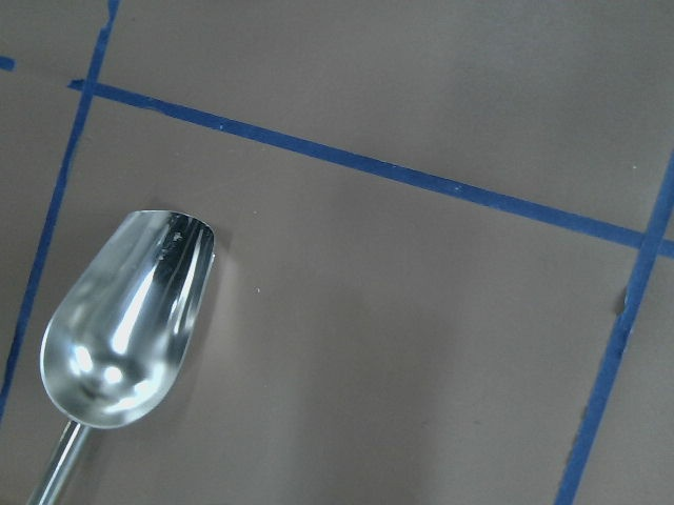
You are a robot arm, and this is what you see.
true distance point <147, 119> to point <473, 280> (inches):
10.2
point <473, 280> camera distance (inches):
12.3
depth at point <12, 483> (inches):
14.9
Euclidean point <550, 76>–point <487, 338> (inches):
6.7
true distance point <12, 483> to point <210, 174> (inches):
11.4
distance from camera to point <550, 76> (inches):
12.0
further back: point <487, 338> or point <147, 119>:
point <147, 119>
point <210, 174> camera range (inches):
13.7
